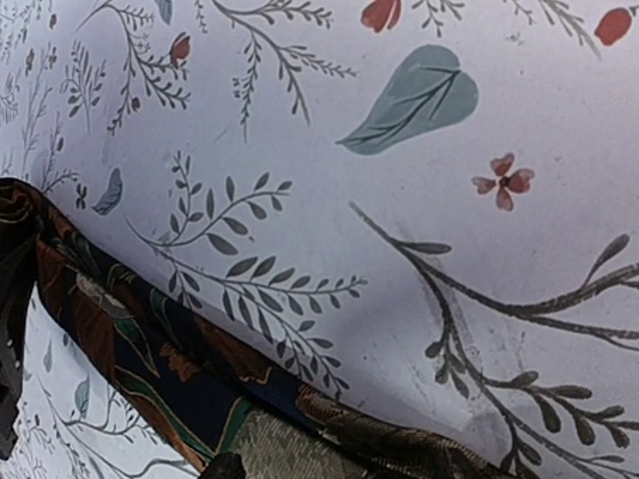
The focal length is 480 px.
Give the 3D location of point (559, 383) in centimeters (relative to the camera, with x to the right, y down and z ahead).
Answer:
(4.6, 2.8, 8.2)

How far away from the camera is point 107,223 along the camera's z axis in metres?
0.18

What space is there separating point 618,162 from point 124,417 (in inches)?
7.68

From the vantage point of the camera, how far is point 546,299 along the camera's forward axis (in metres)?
0.08

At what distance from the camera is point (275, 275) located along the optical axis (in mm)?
125

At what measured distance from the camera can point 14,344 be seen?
194 mm

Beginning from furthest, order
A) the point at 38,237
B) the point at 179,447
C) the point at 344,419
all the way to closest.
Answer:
1. the point at 38,237
2. the point at 179,447
3. the point at 344,419

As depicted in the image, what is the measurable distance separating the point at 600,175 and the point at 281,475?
10.1 cm

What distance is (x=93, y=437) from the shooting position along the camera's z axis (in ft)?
0.68

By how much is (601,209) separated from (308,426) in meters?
0.08

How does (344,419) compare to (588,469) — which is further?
(344,419)

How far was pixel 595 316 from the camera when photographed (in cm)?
7.8

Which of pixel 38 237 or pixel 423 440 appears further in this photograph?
pixel 38 237

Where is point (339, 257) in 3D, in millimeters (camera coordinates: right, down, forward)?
(5, 4, 113)

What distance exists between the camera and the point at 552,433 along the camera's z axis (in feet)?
0.27

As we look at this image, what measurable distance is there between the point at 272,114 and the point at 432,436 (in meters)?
0.09

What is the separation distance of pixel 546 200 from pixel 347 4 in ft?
0.22

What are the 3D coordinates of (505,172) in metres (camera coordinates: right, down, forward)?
(0.036, -0.013, 0.088)

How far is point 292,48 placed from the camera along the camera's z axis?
11.9 cm

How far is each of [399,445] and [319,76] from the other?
0.09 meters

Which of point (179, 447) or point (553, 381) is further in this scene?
point (179, 447)

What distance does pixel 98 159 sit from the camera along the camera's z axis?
0.18 meters

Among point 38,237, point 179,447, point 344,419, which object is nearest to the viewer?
point 344,419
